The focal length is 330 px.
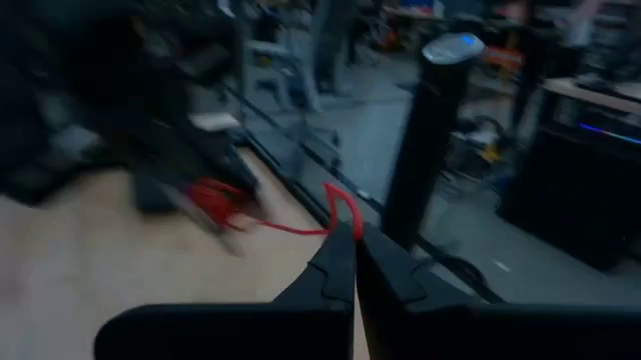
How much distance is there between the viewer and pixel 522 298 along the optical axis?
56.24 inches

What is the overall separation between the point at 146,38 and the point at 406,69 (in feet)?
17.01

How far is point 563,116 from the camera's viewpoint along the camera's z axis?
2.00m

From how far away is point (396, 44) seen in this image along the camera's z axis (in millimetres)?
5175

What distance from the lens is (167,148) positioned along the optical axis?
21.2cm

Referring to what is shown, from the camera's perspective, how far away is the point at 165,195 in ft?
1.56

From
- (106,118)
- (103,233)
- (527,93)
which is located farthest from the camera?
(527,93)

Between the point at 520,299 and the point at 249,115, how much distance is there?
7.764 feet

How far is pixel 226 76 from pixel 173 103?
6.6 cm

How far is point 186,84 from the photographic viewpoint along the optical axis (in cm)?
23.0

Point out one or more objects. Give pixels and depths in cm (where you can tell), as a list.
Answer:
- spool (213, 200): 20.6 cm
- small bend (356, 217)

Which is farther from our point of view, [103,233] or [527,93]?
[527,93]

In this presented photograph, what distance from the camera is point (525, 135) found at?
2.41 metres

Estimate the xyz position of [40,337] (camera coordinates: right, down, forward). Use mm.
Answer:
(-262, 145, 299)

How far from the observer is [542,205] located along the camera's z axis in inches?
68.25

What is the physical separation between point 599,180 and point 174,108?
1.90 meters

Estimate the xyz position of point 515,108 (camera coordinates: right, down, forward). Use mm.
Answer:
(1449, -550, 2425)

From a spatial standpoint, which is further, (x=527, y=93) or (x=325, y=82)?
(x=527, y=93)
